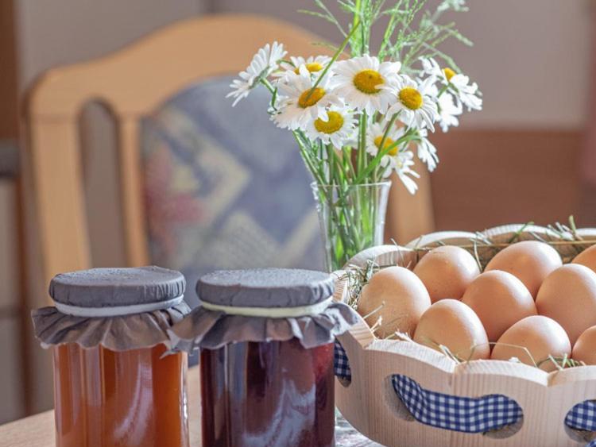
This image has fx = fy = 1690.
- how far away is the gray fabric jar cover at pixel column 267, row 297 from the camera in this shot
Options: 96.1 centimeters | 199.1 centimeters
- 96.1 centimeters
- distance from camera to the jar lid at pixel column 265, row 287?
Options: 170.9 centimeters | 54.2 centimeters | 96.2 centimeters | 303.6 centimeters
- 96.2 centimeters
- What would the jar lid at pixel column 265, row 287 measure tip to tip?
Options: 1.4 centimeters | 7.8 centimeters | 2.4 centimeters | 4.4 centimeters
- 7.8 centimeters
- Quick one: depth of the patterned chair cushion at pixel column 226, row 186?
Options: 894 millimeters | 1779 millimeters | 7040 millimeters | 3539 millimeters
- 1779 millimeters
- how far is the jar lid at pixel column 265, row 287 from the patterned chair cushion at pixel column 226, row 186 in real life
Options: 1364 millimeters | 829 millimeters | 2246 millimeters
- 829 millimeters
